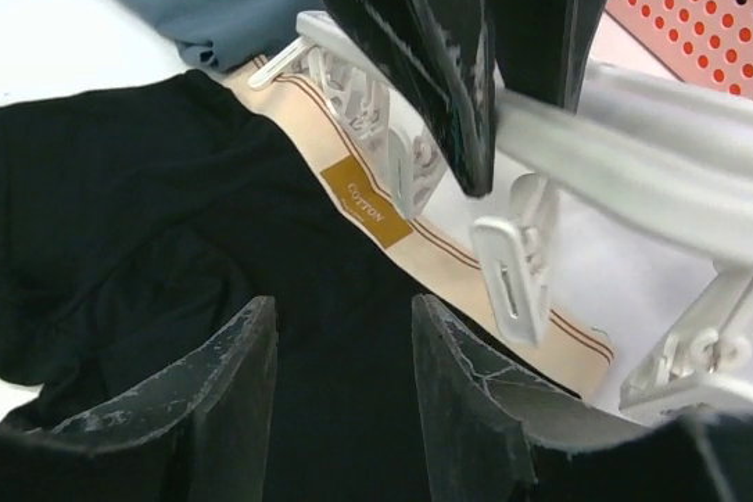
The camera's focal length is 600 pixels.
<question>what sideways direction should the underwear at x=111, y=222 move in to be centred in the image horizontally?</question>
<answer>Right</answer>
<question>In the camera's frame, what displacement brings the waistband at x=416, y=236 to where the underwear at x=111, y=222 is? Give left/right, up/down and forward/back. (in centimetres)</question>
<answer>Left by 16 cm, then up by 1 cm, then back by 1 cm</answer>
